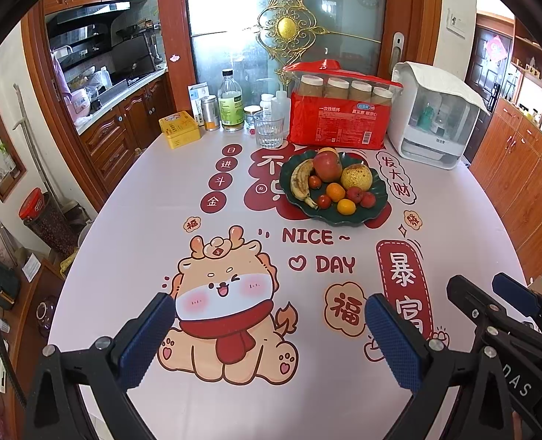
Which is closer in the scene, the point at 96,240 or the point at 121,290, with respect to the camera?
the point at 121,290

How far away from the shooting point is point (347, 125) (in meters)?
0.529

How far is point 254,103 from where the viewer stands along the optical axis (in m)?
0.655

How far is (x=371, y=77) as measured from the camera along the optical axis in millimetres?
452

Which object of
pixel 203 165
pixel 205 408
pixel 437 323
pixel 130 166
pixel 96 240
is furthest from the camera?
pixel 130 166

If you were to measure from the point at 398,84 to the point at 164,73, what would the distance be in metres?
2.029

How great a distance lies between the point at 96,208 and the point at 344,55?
1.471 m

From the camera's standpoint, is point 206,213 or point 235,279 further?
point 206,213

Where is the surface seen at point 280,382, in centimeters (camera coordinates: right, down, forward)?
(1.4, 21.1, 24.1)

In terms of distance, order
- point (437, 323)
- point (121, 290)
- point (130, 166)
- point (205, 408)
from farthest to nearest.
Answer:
point (130, 166) → point (121, 290) → point (437, 323) → point (205, 408)

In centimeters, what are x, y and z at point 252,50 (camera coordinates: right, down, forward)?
(-5.4, -51.9, 55.0)

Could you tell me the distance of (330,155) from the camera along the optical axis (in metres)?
0.436

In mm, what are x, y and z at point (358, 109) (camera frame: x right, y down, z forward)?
(221, -279, 493)

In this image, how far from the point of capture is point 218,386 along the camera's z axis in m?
0.235

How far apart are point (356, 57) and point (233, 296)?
730 mm

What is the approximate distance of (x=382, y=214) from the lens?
1.409 ft

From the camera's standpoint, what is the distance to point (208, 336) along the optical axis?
28.2 centimetres

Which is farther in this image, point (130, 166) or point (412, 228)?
point (130, 166)

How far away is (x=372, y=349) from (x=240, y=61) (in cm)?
78.8

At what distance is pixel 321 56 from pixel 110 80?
1.484 metres

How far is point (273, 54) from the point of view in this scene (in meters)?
0.555

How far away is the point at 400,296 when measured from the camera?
314mm

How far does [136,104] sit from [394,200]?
5.861 ft
